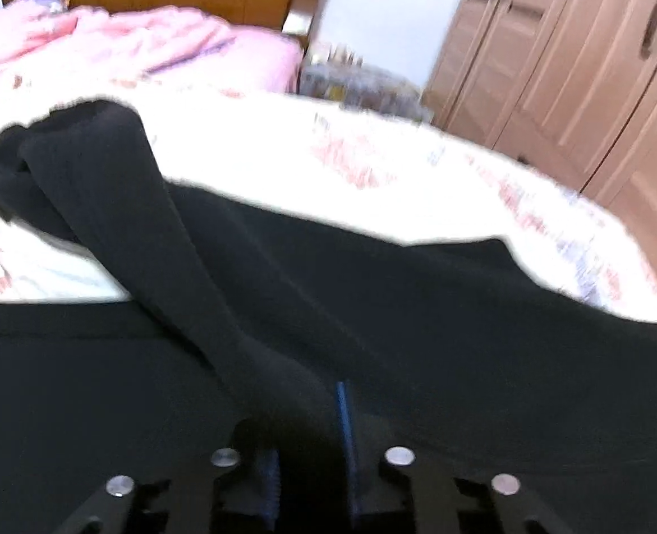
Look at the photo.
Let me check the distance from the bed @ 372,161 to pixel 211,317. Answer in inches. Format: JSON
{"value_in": 8.6}

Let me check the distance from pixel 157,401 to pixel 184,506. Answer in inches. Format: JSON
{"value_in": 3.1}

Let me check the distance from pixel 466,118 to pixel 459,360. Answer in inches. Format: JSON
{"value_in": 48.4}

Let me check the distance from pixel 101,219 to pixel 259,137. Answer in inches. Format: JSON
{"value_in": 6.6}

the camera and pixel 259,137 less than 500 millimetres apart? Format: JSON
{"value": true}

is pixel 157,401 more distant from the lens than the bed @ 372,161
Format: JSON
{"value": false}

